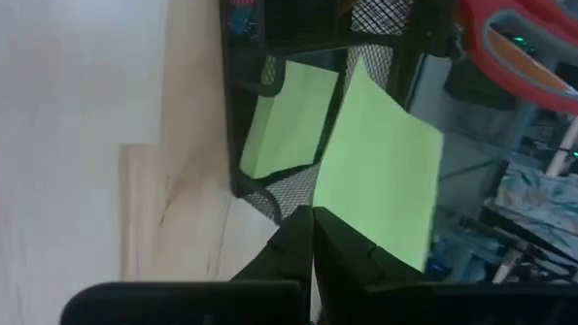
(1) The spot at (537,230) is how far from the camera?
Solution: approximately 3927 mm
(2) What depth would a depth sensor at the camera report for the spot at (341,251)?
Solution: approximately 72 mm
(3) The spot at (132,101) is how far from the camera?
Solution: approximately 154 mm
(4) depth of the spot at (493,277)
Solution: approximately 2721 mm
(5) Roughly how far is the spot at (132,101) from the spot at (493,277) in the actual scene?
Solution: approximately 3327 mm
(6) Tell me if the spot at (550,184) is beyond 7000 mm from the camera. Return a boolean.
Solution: false
